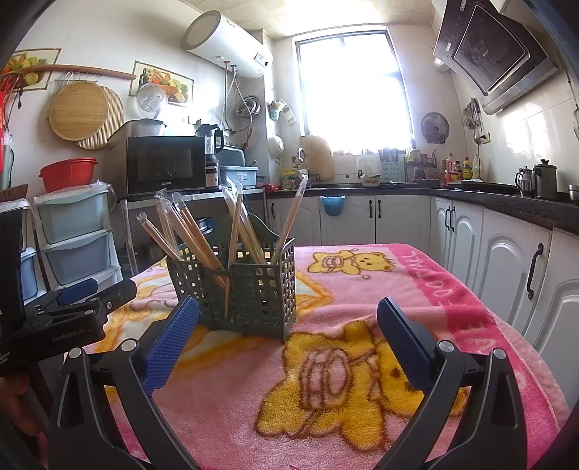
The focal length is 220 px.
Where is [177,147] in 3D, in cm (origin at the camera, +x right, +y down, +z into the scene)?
(-50.3, -41.1, 86.4)

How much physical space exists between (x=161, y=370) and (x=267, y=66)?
7.637 feet

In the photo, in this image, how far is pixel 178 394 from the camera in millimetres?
168

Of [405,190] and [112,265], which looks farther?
[405,190]

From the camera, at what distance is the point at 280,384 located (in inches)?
7.56

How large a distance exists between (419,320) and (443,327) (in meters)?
0.039

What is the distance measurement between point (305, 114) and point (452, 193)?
1801mm

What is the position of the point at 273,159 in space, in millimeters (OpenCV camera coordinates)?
(-132, -750, 2047)

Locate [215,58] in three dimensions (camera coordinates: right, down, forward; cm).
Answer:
(-58.3, -145.8, 128.7)

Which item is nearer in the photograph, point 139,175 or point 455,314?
point 455,314

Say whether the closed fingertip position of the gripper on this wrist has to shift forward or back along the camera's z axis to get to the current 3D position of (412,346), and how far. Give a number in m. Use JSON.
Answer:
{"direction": "back", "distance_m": 0.058}

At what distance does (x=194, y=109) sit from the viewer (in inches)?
56.12

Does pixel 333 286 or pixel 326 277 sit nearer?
pixel 333 286

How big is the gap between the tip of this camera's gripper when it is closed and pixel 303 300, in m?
0.250

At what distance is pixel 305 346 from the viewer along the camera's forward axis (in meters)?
0.249

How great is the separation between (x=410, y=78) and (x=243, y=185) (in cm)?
194.7

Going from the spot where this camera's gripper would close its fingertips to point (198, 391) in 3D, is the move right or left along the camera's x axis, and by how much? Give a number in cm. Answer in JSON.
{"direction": "left", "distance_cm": 9.4}

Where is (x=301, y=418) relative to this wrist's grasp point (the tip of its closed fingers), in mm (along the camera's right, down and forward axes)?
(11, 122, 17)

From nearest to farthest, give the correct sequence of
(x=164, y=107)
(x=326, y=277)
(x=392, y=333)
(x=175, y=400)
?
(x=392, y=333) < (x=175, y=400) < (x=326, y=277) < (x=164, y=107)

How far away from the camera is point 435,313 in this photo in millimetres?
247

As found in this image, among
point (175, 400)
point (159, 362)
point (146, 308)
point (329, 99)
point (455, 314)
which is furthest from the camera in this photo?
point (329, 99)

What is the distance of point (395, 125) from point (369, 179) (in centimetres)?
71.9

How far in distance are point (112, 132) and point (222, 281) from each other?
1221 millimetres

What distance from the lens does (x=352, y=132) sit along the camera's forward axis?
6.471 feet

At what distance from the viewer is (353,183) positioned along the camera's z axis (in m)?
1.976

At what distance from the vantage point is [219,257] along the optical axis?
1.052ft

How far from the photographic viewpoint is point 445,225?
3.188 ft
